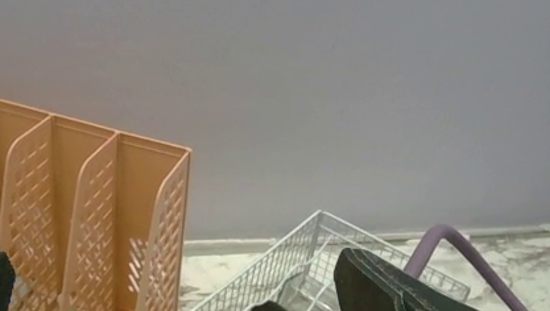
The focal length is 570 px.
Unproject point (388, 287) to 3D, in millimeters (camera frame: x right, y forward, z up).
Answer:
(22, 116, -27)

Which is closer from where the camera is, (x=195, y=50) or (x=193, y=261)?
(x=195, y=50)

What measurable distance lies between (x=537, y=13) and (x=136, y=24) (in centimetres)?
55.4

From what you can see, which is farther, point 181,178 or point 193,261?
point 193,261

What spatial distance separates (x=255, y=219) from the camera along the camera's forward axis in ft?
2.958

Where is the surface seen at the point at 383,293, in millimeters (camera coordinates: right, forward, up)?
(22, 118, -28)

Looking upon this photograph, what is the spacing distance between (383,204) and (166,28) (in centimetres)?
46.7

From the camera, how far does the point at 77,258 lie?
21.70 inches

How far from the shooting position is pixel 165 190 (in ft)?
1.734

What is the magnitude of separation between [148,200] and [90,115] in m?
0.189

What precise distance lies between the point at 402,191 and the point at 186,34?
449mm

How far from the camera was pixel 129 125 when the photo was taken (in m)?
0.757

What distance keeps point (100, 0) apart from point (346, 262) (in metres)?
0.603

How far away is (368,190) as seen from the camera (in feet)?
3.064

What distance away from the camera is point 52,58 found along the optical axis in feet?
2.234

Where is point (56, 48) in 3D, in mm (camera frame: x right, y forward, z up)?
(-268, 676, 131)

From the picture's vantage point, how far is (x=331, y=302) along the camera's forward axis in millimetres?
797

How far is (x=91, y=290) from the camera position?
24.00 inches

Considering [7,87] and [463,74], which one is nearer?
[7,87]

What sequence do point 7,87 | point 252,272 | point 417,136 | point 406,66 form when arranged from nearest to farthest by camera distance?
point 252,272
point 7,87
point 406,66
point 417,136

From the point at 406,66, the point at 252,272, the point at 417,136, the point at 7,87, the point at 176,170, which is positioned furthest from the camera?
the point at 417,136

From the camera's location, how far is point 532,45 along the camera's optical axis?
2.883ft

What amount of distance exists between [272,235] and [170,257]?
345 mm
